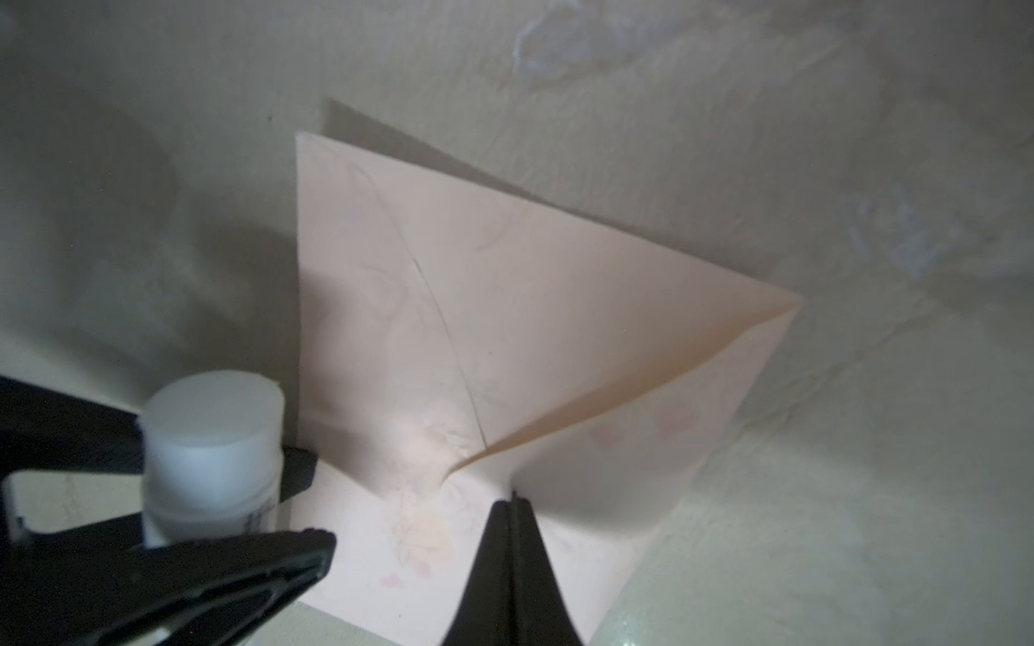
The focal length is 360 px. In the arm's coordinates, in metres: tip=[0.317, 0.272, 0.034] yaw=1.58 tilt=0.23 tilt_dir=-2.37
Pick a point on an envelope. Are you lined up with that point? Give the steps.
Envelope: pixel (532, 313)
Spot straight below the gripper: (514, 487)
Error right in the picture ≈ 0.004 m
Error up in the picture ≈ 0.051 m
Picture right, in the arm's axes = (cos(yaw), sin(yaw)) = (cos(1.58), sin(1.58)) = (-0.009, 1.000)
Picture up, in the arm's axes = (-sin(yaw), cos(yaw)) = (-1.000, -0.009)
Move = error right × picture right + error up × picture up = 0.004 × (-0.009, 1.000) + 0.051 × (-1.000, -0.009) = (-0.051, 0.004) m
Target = tip + move = (0.317, 0.272) + (-0.051, 0.004) = (0.266, 0.276) m
Distance to move = √((-0.051)² + 0.004²) = 0.051 m
Lined up (within 0.02 m)? 0.051 ≥ 0.02, so no
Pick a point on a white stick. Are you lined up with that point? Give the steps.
White stick: pixel (210, 426)
Spot straight below the gripper: (514, 487)
Error right in the picture ≈ -0.058 m
Error up in the picture ≈ 0.036 m
Picture right, in the arm's axes = (cos(yaw), sin(yaw)) = (cos(1.58), sin(1.58)) = (-0.009, 1.000)
Picture up, in the arm's axes = (-sin(yaw), cos(yaw)) = (-1.000, -0.009)
Move = error right × picture right + error up × picture up = -0.058 × (-0.009, 1.000) + 0.036 × (-1.000, -0.009) = (-0.035, -0.058) m
Target = tip + move = (0.317, 0.272) + (-0.035, -0.058) = (0.282, 0.214) m
Distance to move = √((-0.035)² + (-0.058)²) = 0.068 m
Lined up (within 0.02 m)? 0.068 ≥ 0.02, so no
